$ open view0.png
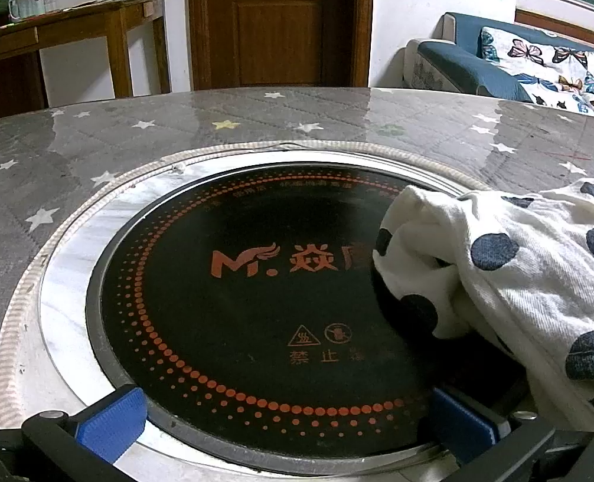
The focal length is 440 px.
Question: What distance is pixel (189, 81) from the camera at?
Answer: Around 199.9 cm.

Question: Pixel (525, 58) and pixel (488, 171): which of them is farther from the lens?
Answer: Pixel (525, 58).

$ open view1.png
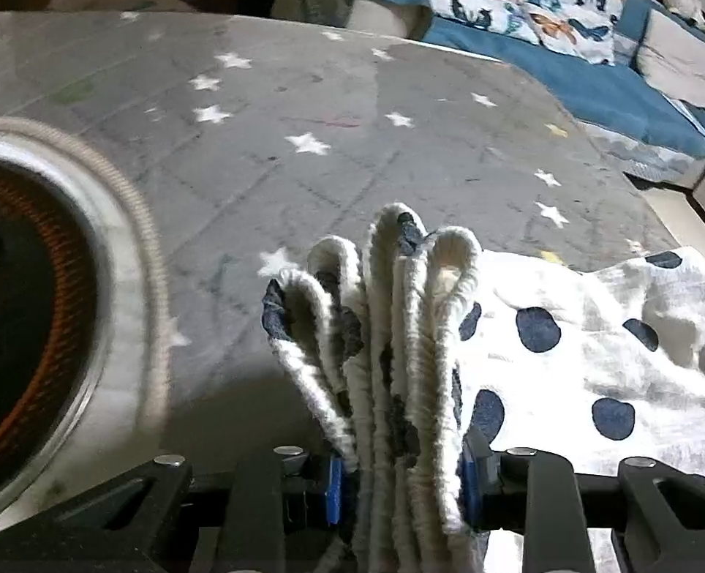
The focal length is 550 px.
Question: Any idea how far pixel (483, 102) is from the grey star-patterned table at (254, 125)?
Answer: Around 25.2 cm.

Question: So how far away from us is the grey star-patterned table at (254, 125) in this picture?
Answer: Around 35.4 cm.

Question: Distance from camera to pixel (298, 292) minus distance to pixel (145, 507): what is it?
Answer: Around 5.4 cm.

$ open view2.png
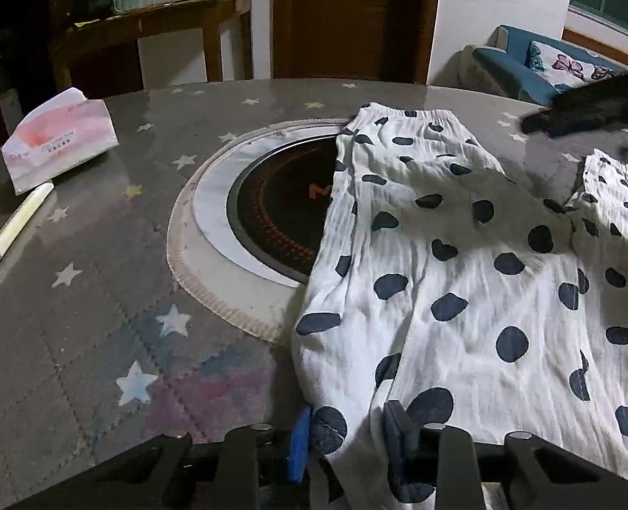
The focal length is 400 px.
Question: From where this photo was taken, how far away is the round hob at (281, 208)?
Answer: Around 29.0 cm.

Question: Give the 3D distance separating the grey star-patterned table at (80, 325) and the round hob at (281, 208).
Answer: Around 16.1 cm.

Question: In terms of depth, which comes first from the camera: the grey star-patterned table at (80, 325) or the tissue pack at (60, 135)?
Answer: The grey star-patterned table.

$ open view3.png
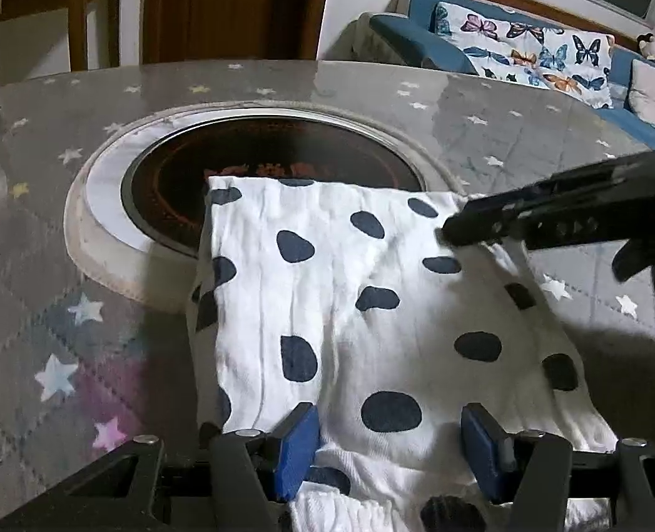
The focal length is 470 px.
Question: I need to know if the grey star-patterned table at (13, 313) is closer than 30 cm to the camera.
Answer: Yes.

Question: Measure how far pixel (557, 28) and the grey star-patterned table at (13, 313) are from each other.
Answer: Around 262.9 cm.

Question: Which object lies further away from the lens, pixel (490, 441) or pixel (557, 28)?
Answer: Pixel (557, 28).

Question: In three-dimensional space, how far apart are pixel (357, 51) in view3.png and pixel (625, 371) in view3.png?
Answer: Around 209.7 cm.

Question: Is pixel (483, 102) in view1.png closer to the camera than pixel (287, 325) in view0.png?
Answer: No.

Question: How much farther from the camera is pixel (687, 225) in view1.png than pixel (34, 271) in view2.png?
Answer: 175.6 cm.

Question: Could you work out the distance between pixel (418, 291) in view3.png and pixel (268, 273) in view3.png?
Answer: Around 6.9 cm.

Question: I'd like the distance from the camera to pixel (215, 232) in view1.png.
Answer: Around 27.8 cm.

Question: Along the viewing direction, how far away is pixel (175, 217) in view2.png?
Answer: Around 27.9 cm.

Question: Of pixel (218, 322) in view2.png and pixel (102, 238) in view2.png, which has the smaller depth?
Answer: Pixel (218, 322) in view2.png.

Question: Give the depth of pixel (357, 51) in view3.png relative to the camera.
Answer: Around 202.0 cm.

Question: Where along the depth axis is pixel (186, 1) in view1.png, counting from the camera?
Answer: Around 192.8 cm.

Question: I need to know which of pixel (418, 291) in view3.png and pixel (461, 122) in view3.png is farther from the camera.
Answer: Pixel (461, 122) in view3.png.

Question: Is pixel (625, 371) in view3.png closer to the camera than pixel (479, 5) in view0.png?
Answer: Yes.

